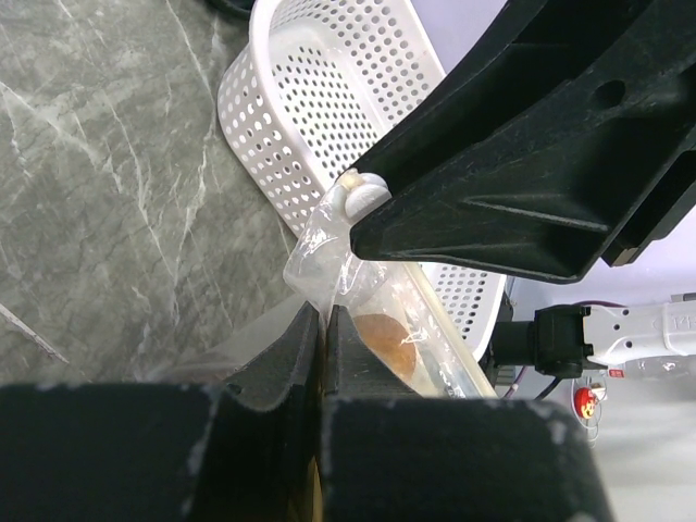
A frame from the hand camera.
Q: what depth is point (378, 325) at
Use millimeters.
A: Around 147 millimeters.
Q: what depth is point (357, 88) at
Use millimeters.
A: Around 448 millimeters.
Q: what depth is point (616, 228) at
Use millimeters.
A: Around 127 millimeters.
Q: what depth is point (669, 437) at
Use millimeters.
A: Around 1070 millimeters.
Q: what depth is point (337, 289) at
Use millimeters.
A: Around 142 millimeters.
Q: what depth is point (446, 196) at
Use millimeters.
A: Around 123 millimeters.
